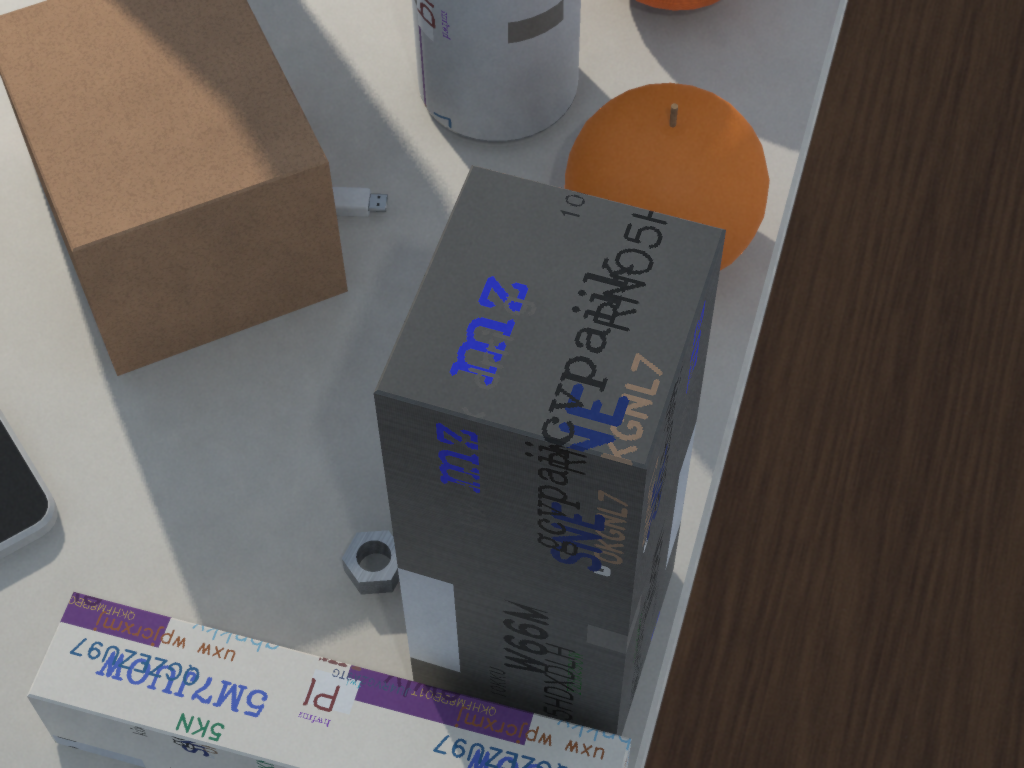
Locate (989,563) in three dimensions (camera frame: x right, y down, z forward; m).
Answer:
(0.407, 0.153, 1.558)

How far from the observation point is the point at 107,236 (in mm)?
619

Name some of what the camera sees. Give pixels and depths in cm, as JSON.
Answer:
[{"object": "box", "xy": [545, 442], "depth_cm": 43.9}]

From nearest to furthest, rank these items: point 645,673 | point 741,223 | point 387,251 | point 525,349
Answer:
point 525,349 → point 645,673 → point 741,223 → point 387,251

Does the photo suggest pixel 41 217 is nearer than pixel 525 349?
No

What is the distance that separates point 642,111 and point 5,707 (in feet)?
1.000

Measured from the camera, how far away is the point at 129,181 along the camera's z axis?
0.631m

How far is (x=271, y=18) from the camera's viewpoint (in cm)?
77.9

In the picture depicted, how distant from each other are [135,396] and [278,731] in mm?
168

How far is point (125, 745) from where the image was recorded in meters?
0.589

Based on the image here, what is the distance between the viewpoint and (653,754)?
57.92 inches

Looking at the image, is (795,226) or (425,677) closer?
(425,677)

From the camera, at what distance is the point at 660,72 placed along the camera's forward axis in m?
0.762

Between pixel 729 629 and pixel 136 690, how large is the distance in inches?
39.60

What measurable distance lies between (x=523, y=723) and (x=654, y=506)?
4.52 inches

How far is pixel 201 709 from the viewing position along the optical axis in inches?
22.47

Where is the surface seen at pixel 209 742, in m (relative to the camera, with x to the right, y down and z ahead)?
(-0.094, 0.111, 0.565)

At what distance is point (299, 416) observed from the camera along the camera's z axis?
2.216ft
